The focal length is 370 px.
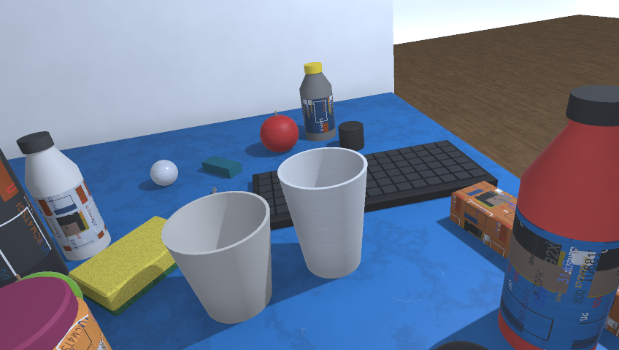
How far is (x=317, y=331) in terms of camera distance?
1.023 feet

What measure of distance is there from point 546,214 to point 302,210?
0.177 metres

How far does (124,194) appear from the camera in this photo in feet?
1.882

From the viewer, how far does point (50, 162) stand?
0.395m

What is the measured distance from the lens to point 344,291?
0.347 meters

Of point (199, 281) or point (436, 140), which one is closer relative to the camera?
point (199, 281)

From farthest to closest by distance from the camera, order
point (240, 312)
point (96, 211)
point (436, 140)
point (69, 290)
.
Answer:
1. point (436, 140)
2. point (96, 211)
3. point (240, 312)
4. point (69, 290)

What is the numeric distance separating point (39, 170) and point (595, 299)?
49.0 centimetres

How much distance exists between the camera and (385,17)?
2.618 ft

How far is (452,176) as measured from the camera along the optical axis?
47.0 centimetres

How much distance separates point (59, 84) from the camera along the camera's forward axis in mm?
744

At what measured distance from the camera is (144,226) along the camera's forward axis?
43.5cm

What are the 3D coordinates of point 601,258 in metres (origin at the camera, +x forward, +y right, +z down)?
(0.213, 0.166, 0.048)

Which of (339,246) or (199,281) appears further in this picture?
(339,246)

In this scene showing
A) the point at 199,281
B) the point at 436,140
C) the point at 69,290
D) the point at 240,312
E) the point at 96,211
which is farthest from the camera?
the point at 436,140

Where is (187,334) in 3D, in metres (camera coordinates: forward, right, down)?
(0.325, -0.106, 0.138)

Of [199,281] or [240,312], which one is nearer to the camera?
[199,281]

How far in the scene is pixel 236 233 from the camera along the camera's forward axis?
14.42 inches

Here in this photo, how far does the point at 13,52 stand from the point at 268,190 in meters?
0.600

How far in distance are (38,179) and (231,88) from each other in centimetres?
47.2

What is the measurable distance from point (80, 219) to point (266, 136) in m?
0.287

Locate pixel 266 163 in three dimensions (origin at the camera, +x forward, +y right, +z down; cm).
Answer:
(60.8, -7.0, -1.8)

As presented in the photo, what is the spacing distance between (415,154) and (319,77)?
20.9 centimetres
